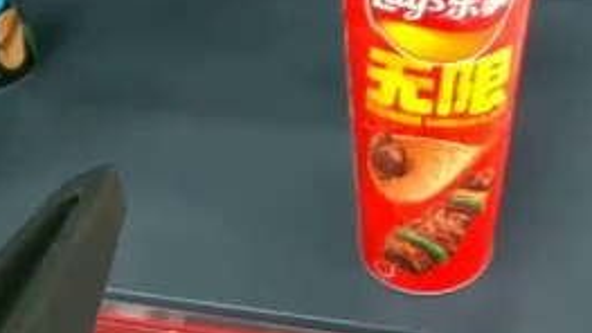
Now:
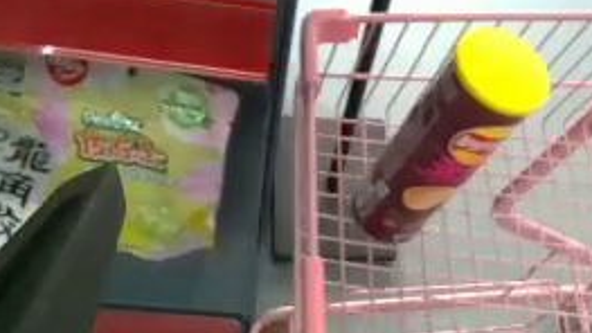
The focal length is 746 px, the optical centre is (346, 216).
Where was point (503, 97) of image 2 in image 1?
out of view
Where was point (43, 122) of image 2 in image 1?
out of view
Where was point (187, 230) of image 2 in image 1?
out of view
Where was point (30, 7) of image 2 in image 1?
out of view
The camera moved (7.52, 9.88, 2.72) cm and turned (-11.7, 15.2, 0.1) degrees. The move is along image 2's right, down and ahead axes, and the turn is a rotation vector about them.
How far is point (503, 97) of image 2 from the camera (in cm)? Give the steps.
Match in image 1: out of view, so can't triangulate
Depth ≈ 48.5 cm
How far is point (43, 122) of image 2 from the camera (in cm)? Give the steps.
Match in image 1: out of view, so can't triangulate
Depth ≈ 60.4 cm
